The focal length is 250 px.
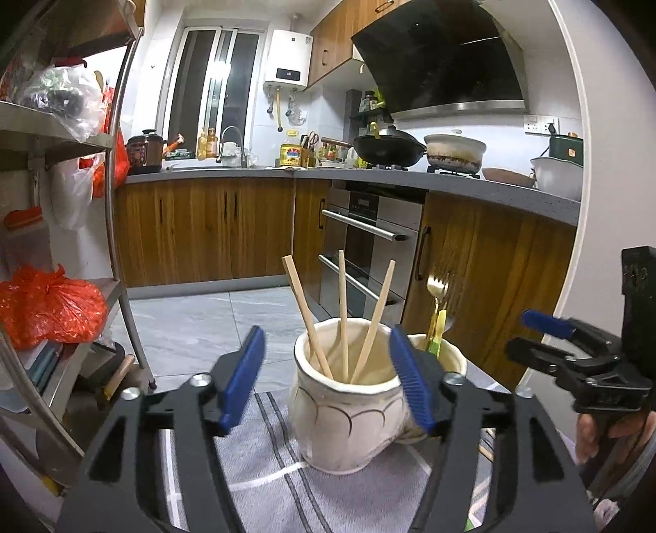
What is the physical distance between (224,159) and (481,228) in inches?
69.89

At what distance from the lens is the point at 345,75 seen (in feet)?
4.408

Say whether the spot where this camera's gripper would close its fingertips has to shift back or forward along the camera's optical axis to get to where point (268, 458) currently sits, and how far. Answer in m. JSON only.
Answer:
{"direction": "forward", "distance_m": 0.055}

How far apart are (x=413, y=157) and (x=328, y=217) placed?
496mm

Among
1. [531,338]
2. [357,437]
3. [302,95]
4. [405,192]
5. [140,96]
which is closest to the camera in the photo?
[357,437]

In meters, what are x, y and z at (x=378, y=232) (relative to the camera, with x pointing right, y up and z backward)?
(0.161, 0.111, -0.737)

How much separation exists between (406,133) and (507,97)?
523mm

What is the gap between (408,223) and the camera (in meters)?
0.686

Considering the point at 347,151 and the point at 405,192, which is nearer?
the point at 405,192

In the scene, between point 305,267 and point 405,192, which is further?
point 305,267

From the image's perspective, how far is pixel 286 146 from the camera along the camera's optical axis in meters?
1.671

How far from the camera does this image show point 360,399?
13.3cm

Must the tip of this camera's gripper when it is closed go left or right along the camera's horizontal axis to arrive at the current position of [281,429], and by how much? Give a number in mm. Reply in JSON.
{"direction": "left", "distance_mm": 44}

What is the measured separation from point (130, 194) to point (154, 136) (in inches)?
16.09

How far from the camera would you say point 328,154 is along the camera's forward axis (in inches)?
67.53

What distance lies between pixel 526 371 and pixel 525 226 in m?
0.270

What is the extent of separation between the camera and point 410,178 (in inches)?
24.48

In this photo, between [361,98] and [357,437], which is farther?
[361,98]

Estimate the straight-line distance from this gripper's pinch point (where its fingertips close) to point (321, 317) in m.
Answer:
1.216

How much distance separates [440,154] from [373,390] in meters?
0.864

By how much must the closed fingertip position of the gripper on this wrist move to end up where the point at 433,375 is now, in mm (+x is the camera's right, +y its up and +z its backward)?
(40, -4, 50)

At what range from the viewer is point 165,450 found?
16.5 centimetres

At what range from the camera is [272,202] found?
149.1 cm

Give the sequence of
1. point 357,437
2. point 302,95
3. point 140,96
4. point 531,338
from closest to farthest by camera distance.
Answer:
point 357,437, point 531,338, point 140,96, point 302,95

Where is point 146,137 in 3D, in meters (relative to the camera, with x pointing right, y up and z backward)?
(-1.098, 0.810, -1.102)

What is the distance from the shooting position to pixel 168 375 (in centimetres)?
82.8

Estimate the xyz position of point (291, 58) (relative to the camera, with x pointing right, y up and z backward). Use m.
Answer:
(-0.266, 1.672, -1.475)
